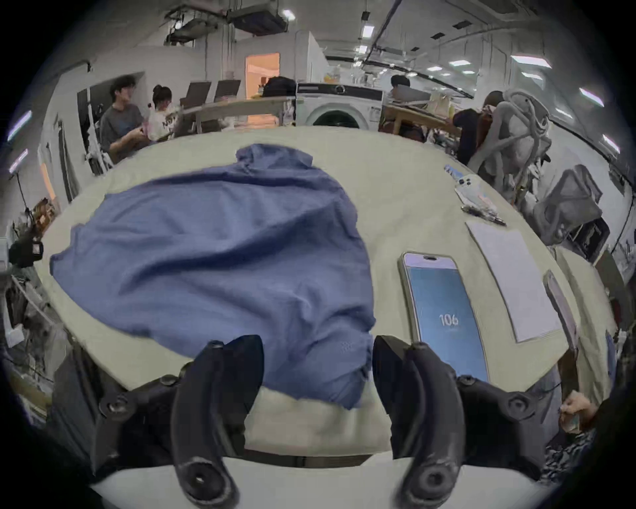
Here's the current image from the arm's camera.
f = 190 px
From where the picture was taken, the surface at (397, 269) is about 0.185 m away.
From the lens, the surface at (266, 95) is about 0.948 m away.
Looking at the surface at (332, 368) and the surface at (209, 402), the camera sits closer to the surface at (209, 402).
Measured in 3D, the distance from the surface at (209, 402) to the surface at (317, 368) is 0.079 m.
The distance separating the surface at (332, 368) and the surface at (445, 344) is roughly 0.094 m.
